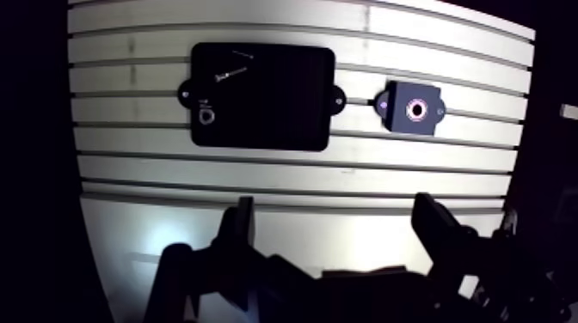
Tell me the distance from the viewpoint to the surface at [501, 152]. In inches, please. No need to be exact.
The surface at [501, 152] sits about 20 inches away.
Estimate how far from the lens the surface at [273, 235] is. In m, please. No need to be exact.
Somewhere near 0.54 metres.
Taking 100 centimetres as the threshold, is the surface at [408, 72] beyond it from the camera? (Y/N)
N.
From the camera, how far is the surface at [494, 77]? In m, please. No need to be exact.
0.45 metres, roughly.
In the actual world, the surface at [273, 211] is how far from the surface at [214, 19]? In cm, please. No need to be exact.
Approximately 31 centimetres.
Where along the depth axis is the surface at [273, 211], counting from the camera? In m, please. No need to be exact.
0.52 metres, roughly.
